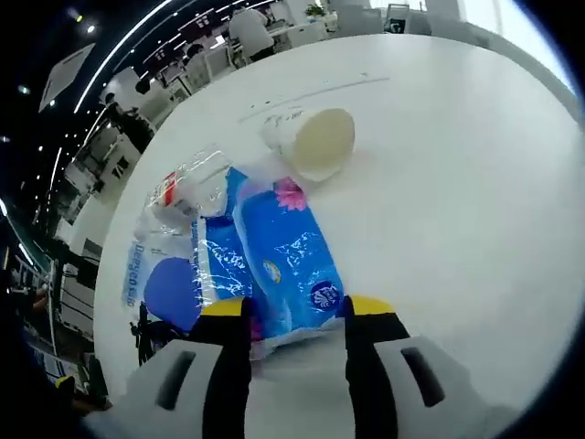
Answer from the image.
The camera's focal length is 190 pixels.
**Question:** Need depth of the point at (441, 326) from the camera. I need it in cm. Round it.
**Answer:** 9

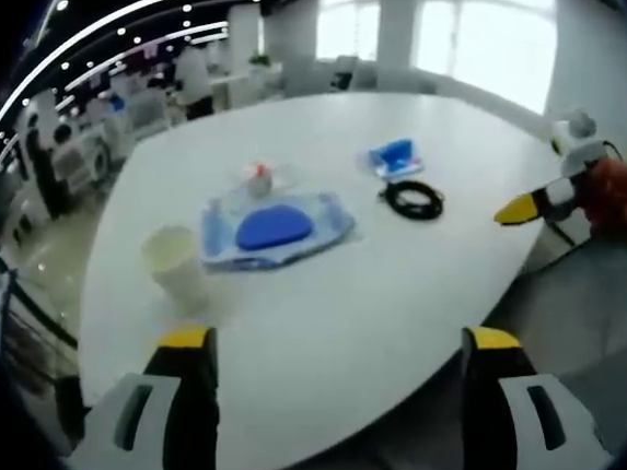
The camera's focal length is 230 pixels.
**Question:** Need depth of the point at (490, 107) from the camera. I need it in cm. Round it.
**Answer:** 153

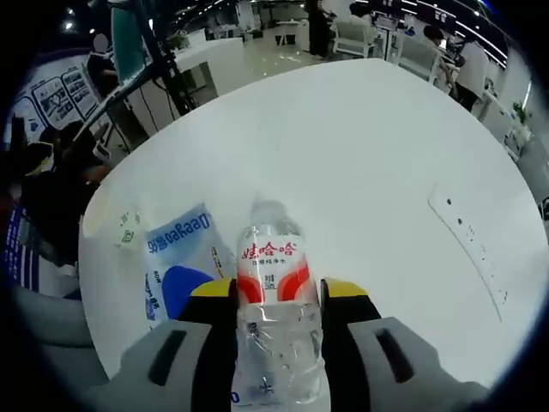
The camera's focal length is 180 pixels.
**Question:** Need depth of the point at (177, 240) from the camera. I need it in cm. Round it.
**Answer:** 18

